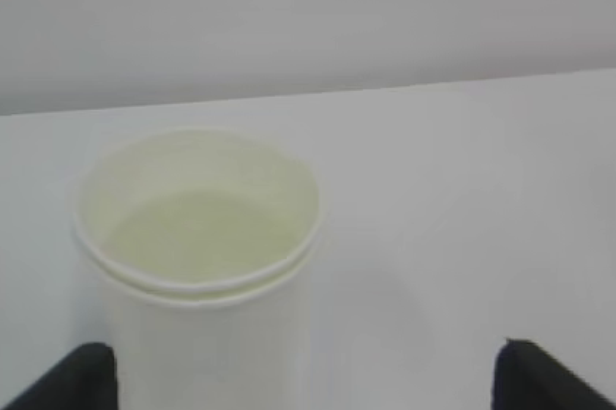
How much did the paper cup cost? Can't tell from the photo.
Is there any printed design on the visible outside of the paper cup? No, the visible outside looks plain, with no printed design.
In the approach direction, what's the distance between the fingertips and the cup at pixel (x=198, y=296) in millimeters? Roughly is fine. about 53 mm
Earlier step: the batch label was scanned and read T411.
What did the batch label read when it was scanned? The batch label read T411.
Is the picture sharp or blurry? Somewhat blurry.
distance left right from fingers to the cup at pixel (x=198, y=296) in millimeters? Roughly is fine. left: 25 mm
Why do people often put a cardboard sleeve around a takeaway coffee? The sleeve helps protect their hands from the heat.
